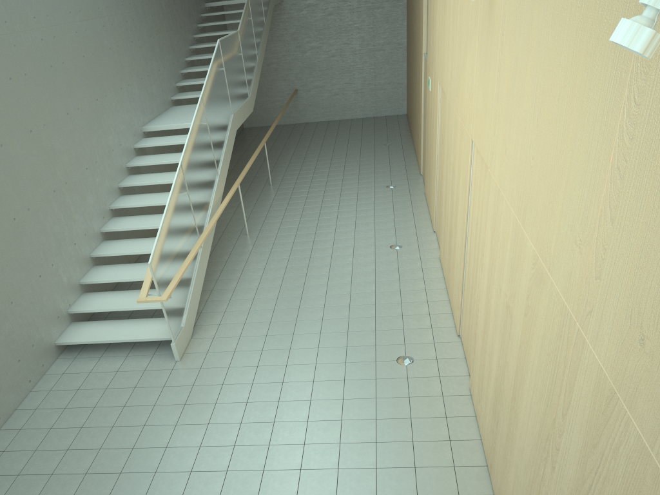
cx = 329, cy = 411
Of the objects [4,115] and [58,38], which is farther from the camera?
[58,38]

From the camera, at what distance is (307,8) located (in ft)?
46.2

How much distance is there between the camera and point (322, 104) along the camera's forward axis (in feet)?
50.6

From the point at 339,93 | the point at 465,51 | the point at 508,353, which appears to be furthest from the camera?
the point at 339,93

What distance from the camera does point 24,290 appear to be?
19.6 feet

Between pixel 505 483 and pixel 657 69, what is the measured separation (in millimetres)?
2713

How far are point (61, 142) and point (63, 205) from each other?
0.78m

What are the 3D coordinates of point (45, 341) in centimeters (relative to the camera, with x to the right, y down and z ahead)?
(-328, -80, 631)

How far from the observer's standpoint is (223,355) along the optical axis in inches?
246

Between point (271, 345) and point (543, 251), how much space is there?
13.0 ft

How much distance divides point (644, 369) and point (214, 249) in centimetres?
801

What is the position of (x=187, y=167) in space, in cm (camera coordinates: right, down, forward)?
(-175, -300, 673)

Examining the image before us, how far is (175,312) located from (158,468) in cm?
212

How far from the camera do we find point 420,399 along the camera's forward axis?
17.4ft

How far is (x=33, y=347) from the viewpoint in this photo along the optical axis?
6095 mm

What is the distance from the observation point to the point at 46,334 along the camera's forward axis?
249 inches

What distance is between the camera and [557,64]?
2.47 metres

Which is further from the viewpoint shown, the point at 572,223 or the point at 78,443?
the point at 78,443

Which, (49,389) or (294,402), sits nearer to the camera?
(294,402)

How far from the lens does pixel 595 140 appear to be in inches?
81.0

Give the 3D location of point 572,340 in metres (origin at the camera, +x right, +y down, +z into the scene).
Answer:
(1.05, -0.31, 2.38)

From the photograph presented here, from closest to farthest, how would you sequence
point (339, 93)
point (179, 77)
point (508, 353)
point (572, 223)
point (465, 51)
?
point (572, 223) → point (508, 353) → point (465, 51) → point (179, 77) → point (339, 93)

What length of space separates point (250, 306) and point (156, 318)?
1181mm
